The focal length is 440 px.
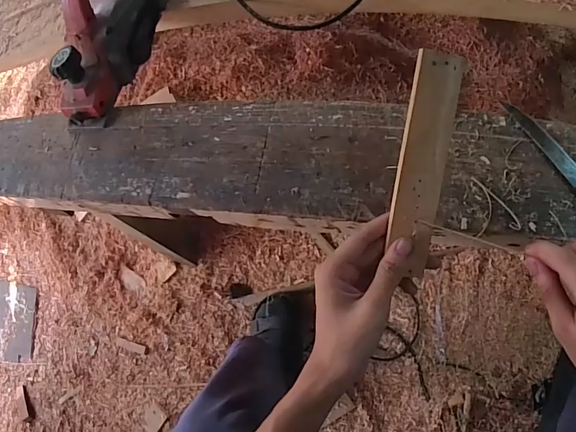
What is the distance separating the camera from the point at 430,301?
2.763 ft

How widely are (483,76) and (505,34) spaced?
0.440 ft

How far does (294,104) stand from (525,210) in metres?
0.258

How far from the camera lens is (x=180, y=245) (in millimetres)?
926

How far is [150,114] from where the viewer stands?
19.76 inches

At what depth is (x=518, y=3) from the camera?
44.5 cm

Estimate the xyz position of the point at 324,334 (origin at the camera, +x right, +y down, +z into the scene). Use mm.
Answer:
(27, 93, 335)

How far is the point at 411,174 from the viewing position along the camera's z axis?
32.1 cm

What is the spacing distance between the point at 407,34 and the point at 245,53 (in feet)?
1.248

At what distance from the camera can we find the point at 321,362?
327 millimetres

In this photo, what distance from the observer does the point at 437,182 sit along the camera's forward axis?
1.064 ft

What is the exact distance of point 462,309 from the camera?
0.820 meters

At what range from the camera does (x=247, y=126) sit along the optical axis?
457 millimetres

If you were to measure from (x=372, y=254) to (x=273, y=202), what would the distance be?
0.120 meters

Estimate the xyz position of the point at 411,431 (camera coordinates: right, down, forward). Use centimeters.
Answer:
(23.7, 44.3, 78.4)

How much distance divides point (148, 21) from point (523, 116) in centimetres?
47.2

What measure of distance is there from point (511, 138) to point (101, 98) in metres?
0.472

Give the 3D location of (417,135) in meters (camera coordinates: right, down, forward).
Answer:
(0.094, -0.061, 0.309)
